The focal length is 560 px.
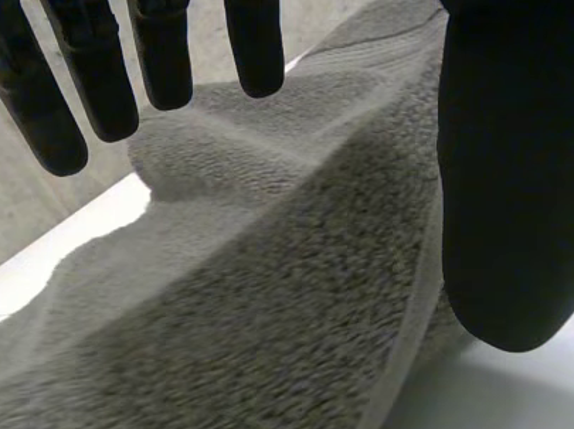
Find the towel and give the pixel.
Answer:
(230, 390)

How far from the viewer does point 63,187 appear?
2.044ft

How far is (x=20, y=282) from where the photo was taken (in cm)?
51.6

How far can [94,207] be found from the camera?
0.613 metres

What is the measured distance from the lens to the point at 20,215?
0.599 m

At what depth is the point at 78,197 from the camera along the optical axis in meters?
0.632

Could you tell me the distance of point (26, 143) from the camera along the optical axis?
1.968 ft
